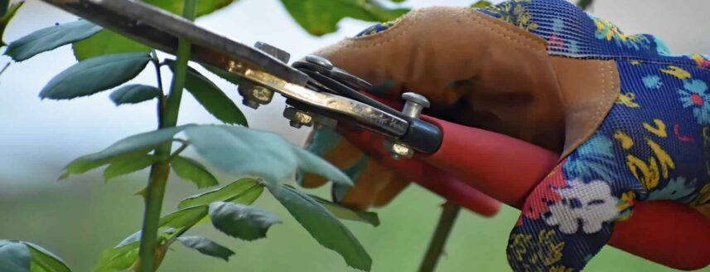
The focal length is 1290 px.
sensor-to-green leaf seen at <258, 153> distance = 16 in
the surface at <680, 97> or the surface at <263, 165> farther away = the surface at <680, 97>
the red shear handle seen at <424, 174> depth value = 24 in
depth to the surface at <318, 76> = 20 in
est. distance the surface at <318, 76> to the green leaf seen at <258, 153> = 5 in
